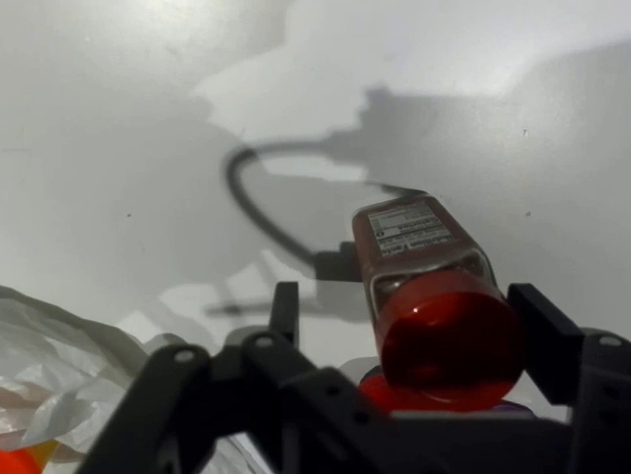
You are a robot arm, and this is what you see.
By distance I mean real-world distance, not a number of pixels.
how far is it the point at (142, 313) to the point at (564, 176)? Around 22.5 cm.
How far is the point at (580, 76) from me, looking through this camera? About 21.7 cm.
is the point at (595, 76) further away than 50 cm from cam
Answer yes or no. No
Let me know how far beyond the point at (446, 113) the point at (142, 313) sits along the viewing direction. By about 3.6 cm.
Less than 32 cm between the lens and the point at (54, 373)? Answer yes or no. Yes
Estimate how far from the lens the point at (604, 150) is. The point at (604, 150) sits about 22.8 cm away.
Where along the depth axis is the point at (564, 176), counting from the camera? I'd estimate 23.2 cm.
